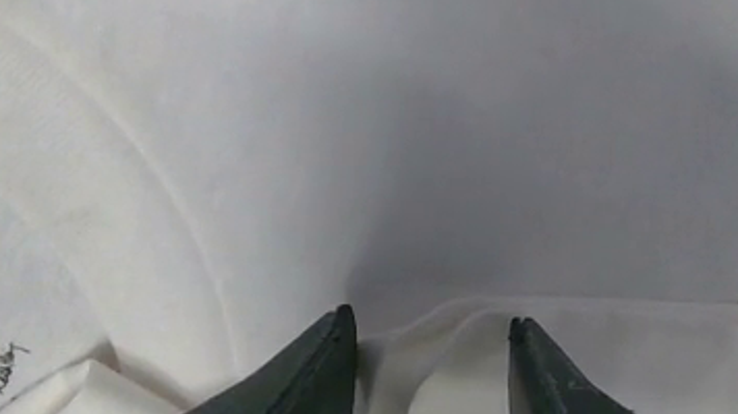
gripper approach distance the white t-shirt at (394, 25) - 0.027 metres
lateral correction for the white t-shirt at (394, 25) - left by 0.005 metres
